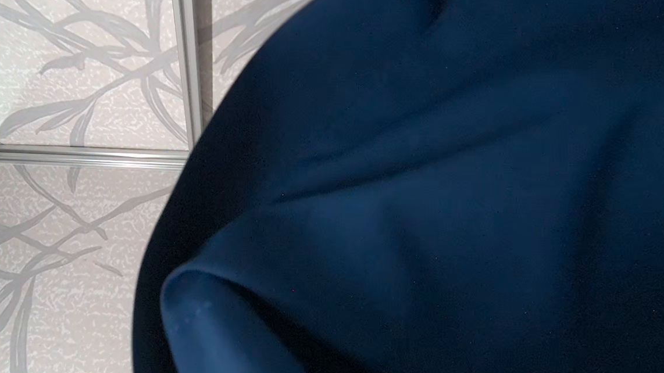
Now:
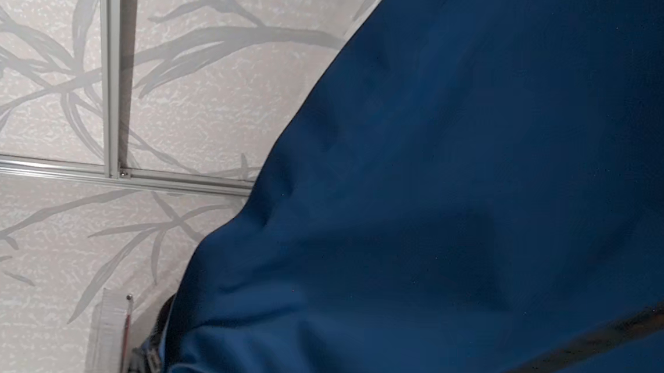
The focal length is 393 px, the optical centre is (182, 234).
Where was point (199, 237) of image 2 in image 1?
hidden
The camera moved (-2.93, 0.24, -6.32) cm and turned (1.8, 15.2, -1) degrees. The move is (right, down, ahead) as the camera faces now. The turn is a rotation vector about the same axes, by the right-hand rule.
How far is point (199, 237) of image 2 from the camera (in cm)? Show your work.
Same point in image 1: hidden, so can't triangulate
Depth: about 93.2 cm
